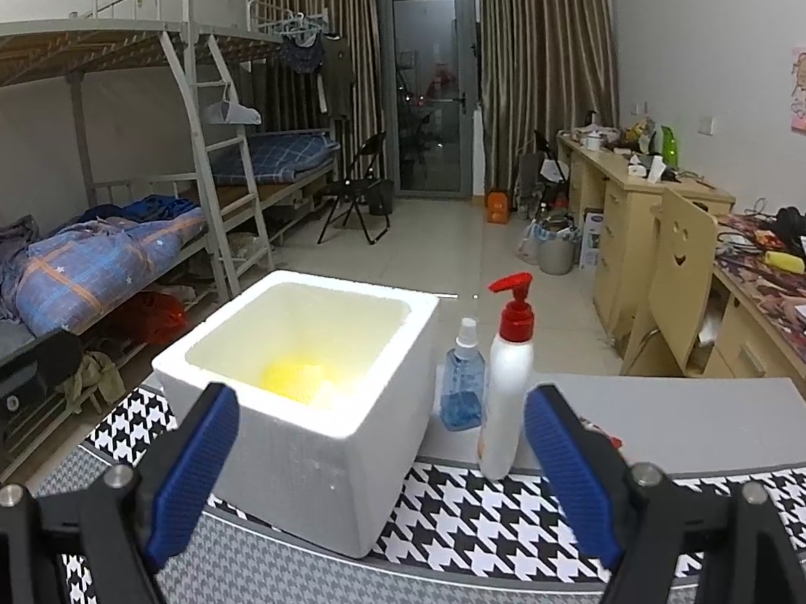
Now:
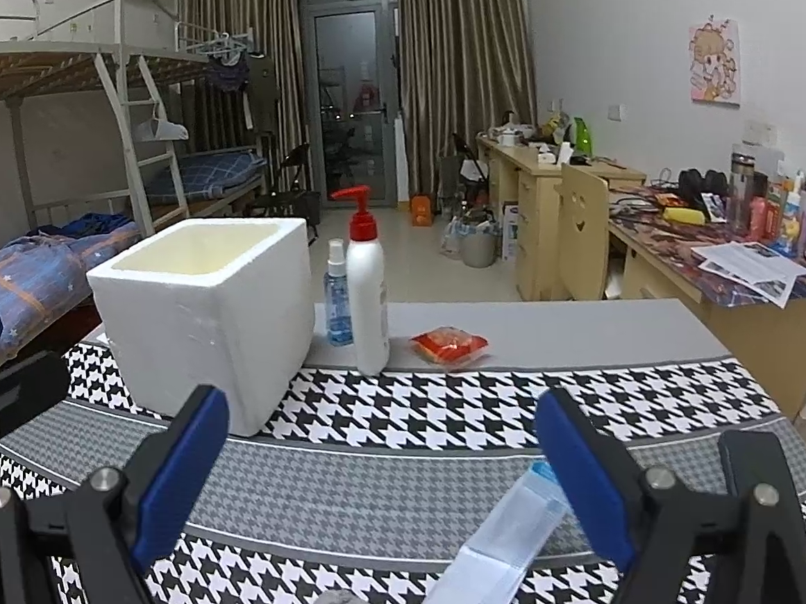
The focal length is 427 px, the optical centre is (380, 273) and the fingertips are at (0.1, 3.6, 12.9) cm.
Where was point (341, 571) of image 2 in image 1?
out of view
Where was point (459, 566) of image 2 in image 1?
out of view
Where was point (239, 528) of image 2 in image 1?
out of view
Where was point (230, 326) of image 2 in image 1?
[357, 473]
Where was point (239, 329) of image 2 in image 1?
[366, 471]
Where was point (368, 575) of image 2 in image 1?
out of view
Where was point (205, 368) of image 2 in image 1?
[315, 507]
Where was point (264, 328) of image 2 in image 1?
[388, 449]
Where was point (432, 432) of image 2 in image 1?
[563, 559]
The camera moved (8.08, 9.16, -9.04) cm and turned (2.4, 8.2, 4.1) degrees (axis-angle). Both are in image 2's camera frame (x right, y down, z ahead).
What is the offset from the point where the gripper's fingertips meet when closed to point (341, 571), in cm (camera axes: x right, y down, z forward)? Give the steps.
Match in image 1: out of view, so can't triangulate
Estimated depth ≈ 23.8 cm
Right of the camera ≈ -2.6 cm
Down from the camera ≈ 20.3 cm
Offset = (right, down, depth) − fingertips = (-2.6, 20.3, 23.8) − (0.1, 3.6, 12.9) = (-2.7, 16.7, 10.9) cm
Between the fingers? no
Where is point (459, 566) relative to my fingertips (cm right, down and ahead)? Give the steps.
Match in image 1: out of view, so can't triangulate
Estimated depth ≈ 22.3 cm
Right of the camera ≈ 5.0 cm
Down from the camera ≈ 18.8 cm
Offset = (right, down, depth) − fingertips = (5.0, 18.8, 22.3) − (0.1, 3.6, 12.9) = (4.9, 15.2, 9.4) cm
Between the fingers? no
